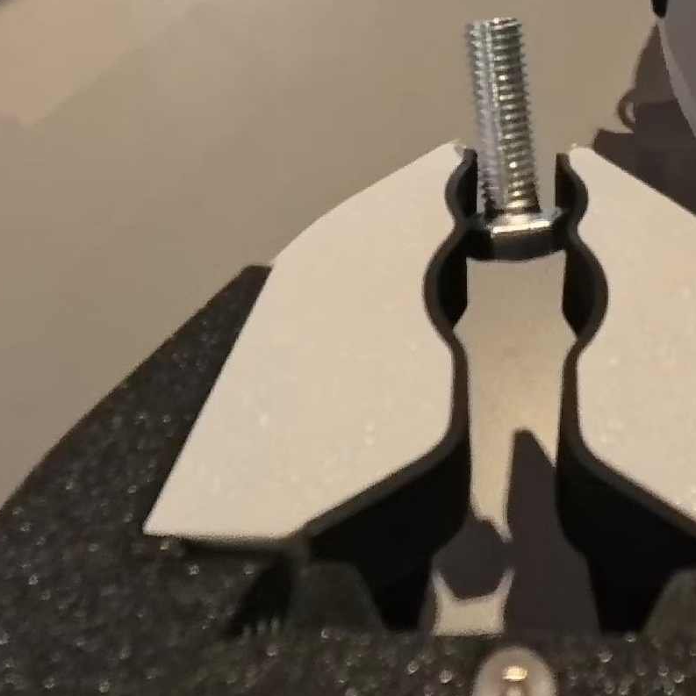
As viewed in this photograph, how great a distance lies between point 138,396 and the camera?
8.6 centimetres

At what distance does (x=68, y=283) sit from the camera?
0.252 m

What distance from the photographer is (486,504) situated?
0.193m

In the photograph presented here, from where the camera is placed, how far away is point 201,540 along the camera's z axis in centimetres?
7.2

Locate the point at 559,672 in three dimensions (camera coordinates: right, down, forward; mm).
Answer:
(16, 23, 54)

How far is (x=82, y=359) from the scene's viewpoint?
23.8 centimetres

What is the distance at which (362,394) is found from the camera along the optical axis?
81 mm

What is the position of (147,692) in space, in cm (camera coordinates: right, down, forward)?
(-1.2, 2.3, 6.0)

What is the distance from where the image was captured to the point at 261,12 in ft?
1.006

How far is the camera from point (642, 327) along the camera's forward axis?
0.081 meters

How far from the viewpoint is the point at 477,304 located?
22.1 cm
